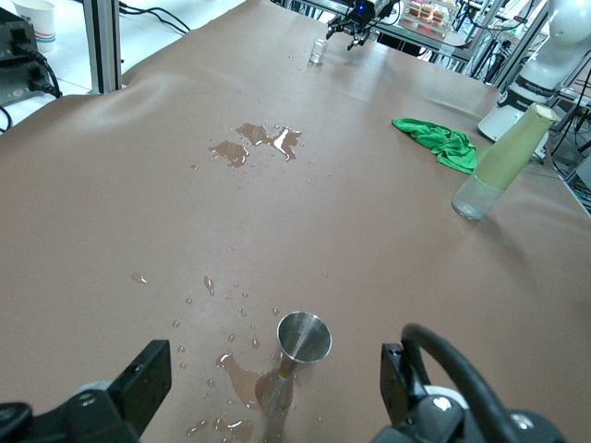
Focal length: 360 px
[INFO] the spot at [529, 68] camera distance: 100.5 cm.
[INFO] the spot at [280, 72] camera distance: 103.7 cm.
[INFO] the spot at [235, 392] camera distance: 36.6 cm.
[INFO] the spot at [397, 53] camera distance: 158.5 cm.
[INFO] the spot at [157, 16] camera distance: 110.7 cm.
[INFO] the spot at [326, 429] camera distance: 36.5 cm.
